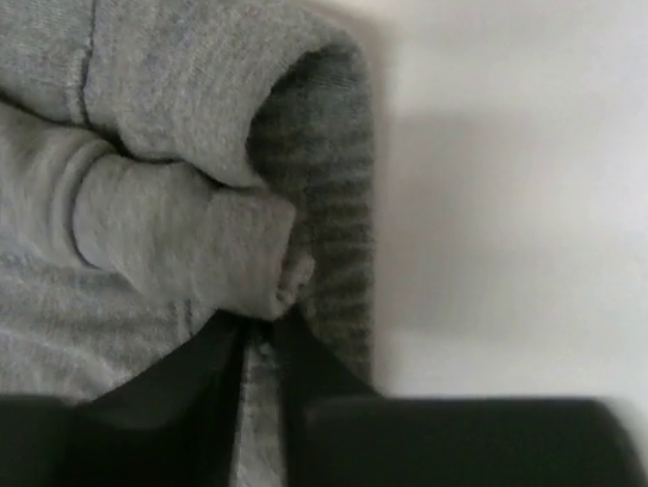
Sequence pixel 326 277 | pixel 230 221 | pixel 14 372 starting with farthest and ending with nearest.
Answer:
pixel 14 372
pixel 326 277
pixel 230 221

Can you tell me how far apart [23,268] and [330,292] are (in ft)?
0.282

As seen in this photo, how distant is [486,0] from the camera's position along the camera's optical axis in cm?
12.0

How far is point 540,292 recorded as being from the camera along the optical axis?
0.164m

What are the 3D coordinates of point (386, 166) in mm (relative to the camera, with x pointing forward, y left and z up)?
(147, -16, 20)

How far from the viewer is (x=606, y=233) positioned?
14.9cm

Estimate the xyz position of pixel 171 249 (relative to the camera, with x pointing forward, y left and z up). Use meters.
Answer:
(0.118, 0.033, -0.001)

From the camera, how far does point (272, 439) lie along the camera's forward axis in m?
0.142

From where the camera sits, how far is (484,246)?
157 millimetres

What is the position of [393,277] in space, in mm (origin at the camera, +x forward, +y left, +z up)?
(169, -21, -10)

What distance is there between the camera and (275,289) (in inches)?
4.72

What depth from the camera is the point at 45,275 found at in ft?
0.483

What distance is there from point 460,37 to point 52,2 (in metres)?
0.091

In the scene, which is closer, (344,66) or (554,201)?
(344,66)

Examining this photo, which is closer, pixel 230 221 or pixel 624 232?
pixel 230 221

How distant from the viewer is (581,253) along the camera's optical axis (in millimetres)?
154

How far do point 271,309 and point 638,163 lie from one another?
0.312ft

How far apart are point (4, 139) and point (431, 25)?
10.2 centimetres

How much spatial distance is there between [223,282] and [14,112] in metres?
0.067

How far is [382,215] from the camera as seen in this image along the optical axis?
156 mm

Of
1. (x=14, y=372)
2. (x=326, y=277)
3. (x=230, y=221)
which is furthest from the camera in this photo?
(x=14, y=372)

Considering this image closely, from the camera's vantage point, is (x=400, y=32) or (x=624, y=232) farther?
(x=624, y=232)

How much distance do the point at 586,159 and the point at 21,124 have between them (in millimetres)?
137
